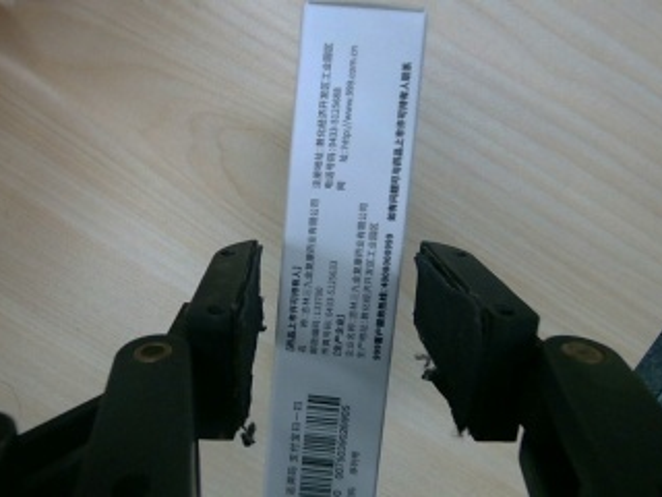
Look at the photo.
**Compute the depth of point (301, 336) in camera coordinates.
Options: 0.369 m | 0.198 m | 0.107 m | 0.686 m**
0.107 m

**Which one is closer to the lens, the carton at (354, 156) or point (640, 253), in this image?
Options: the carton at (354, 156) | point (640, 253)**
the carton at (354, 156)

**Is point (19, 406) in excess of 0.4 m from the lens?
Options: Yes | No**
No

